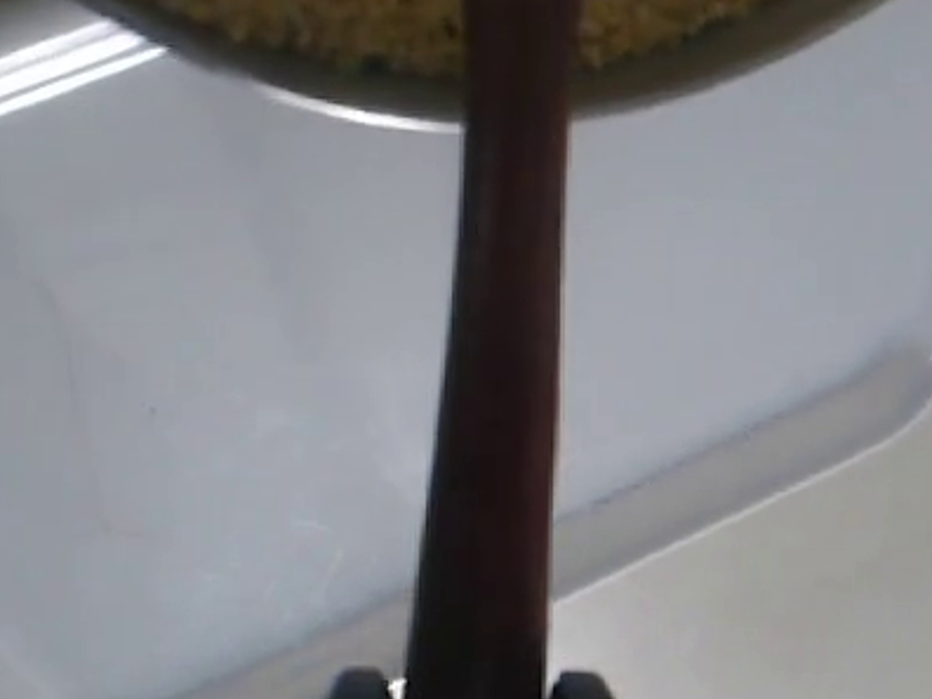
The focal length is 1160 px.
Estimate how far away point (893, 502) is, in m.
0.377
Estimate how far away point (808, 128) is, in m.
0.238
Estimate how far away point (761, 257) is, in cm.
25.9
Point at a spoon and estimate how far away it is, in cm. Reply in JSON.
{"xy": [474, 674], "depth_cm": 10.5}
